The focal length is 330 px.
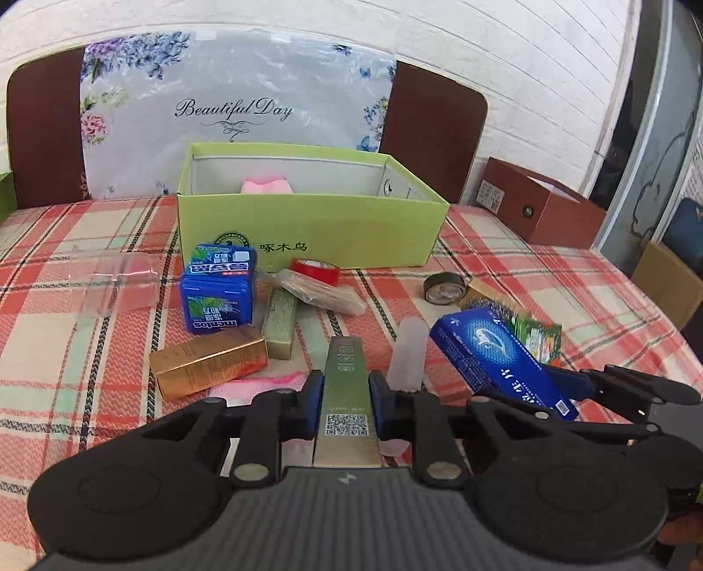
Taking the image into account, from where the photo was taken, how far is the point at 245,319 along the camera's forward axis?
23.6 cm

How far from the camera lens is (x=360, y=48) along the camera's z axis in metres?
0.39

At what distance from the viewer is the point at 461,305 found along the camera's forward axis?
34.1 cm

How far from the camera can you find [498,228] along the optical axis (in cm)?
54.6

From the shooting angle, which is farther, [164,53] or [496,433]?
[164,53]

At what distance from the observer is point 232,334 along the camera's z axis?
219mm

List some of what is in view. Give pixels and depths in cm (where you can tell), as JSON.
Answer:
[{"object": "backdrop", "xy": [237, 105], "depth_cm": 38.6}, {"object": "checked tablecloth", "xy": [53, 316]}, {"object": "green box", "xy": [308, 228], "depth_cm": 29.6}, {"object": "slim teal carton", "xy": [347, 395], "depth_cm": 12.0}, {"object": "blue tin", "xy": [217, 291], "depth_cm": 21.6}]

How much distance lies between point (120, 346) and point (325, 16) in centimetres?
49.9

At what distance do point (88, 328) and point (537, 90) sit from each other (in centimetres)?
85.2

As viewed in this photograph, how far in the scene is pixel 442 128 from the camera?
0.51 m

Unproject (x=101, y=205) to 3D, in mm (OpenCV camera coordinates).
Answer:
(-355, -132, 361)

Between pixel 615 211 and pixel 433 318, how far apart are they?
3.453ft

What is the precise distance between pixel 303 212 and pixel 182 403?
0.613 ft

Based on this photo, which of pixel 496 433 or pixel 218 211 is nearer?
pixel 496 433

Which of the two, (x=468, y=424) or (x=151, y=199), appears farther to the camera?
(x=151, y=199)

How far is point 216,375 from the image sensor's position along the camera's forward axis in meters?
0.20

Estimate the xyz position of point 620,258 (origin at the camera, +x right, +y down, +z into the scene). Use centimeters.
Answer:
(117.8, -16.7, 103.8)

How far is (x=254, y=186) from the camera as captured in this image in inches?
15.27
